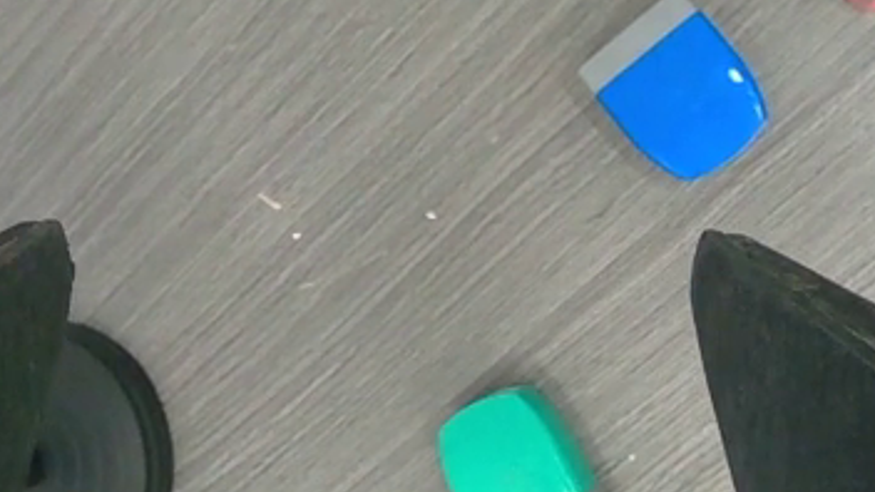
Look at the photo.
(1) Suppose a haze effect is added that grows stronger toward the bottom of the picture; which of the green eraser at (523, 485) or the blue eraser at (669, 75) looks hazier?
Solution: The green eraser
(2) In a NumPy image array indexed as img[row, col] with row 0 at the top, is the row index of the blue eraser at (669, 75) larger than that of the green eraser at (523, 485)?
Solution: No
